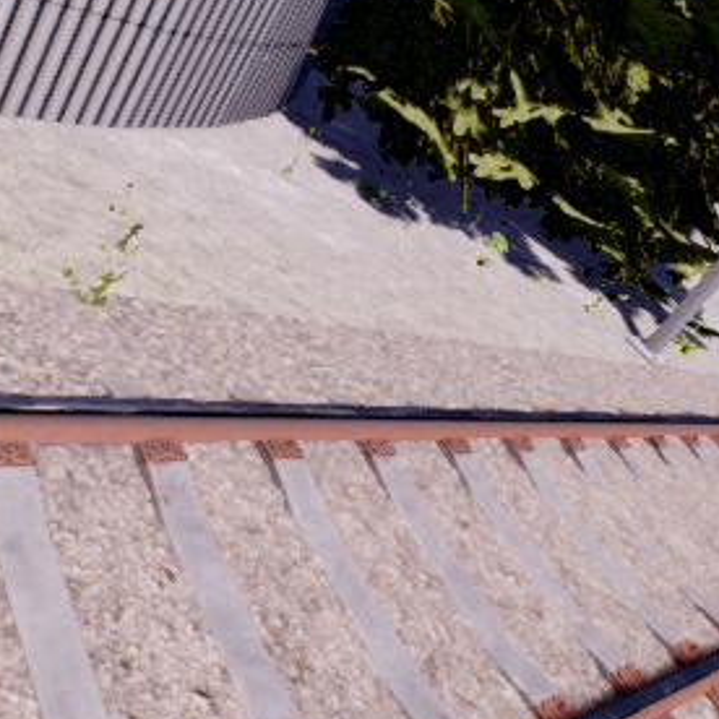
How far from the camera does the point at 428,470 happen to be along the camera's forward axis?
5.53 meters

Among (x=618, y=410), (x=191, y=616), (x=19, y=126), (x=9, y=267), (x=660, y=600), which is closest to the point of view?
(x=191, y=616)

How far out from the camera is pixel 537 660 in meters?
4.64

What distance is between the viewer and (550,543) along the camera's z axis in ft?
18.6

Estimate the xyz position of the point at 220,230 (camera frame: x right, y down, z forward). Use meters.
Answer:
(-1.14, -1.09, 6.91)

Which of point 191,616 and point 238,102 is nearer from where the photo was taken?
point 191,616

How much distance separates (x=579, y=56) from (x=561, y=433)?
513 cm

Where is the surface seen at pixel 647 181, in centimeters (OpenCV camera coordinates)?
(450, -281, 1263)

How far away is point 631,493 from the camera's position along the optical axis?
6.94m

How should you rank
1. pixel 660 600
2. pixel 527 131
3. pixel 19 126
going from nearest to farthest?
pixel 660 600 → pixel 19 126 → pixel 527 131

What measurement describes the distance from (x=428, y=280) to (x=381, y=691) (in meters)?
5.31

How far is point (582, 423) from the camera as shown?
7.06m

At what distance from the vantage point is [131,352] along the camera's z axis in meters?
4.82

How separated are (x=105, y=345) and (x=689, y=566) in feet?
15.2

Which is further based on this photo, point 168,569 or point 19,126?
point 19,126

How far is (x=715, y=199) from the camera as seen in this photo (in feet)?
38.6

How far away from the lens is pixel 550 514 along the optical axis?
5945 mm

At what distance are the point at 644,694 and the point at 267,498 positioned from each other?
7.37ft

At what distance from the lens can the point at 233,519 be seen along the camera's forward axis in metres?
4.22

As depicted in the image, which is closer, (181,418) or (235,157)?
(181,418)

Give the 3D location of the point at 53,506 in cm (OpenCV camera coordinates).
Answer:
(-131, 62, 370)

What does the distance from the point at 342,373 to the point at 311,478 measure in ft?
4.35

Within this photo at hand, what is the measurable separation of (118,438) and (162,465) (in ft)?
0.80
